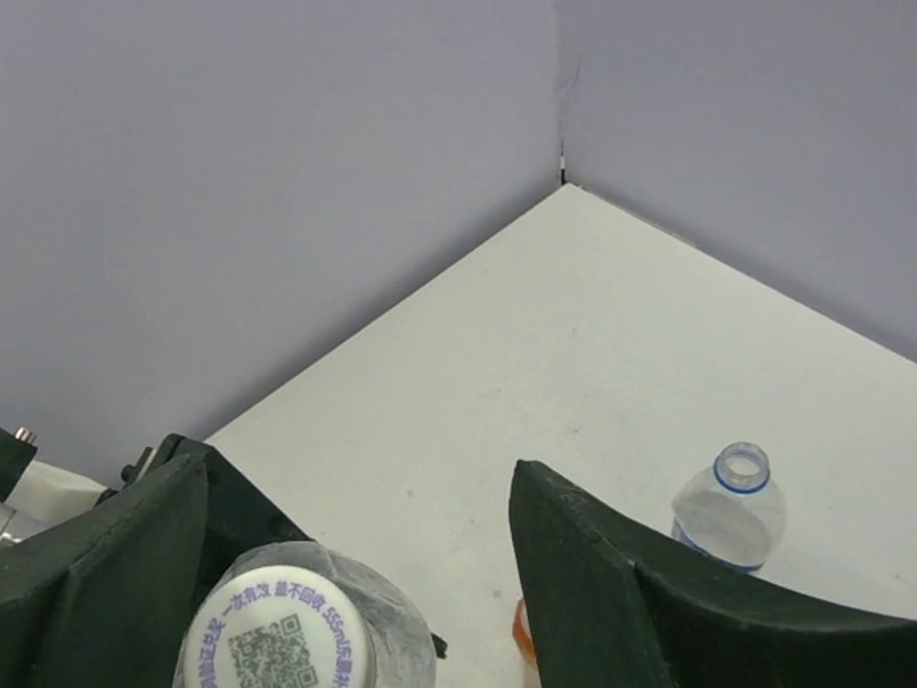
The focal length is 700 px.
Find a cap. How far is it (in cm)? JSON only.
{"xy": [278, 661], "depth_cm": 10.6}
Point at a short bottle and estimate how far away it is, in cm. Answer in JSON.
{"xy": [729, 506], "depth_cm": 42.6}
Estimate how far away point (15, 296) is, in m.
0.604
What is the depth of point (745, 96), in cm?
65.7
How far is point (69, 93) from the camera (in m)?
0.540
